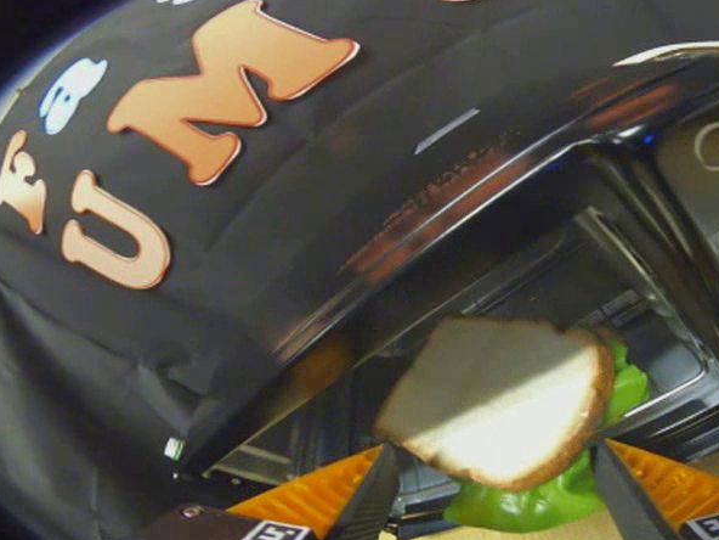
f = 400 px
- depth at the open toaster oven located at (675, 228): 7 cm.
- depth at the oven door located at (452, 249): 9 cm.
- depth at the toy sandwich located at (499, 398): 15 cm.
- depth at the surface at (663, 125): 6 cm.
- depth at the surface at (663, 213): 6 cm.
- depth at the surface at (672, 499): 6 cm.
